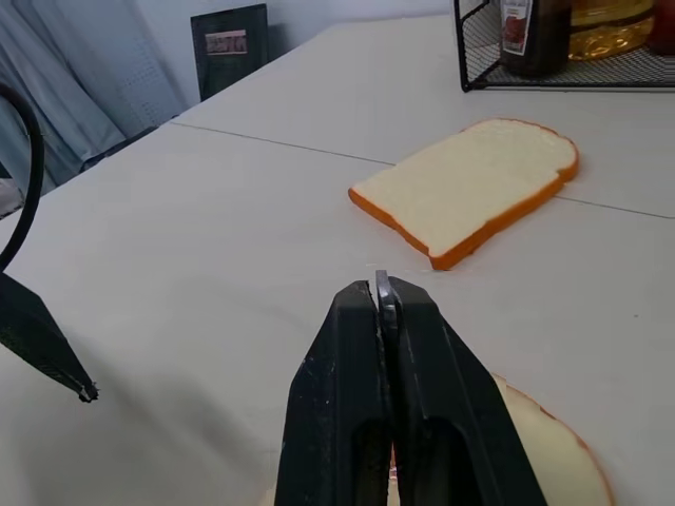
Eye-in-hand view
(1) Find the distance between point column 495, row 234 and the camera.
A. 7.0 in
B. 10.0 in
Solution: B
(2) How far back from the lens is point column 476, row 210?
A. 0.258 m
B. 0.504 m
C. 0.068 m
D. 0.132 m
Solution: A
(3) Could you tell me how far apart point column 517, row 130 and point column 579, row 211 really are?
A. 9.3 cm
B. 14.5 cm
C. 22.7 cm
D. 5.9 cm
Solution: A
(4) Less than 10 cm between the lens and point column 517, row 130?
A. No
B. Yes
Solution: A
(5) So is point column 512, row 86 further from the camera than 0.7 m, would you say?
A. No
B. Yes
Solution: A
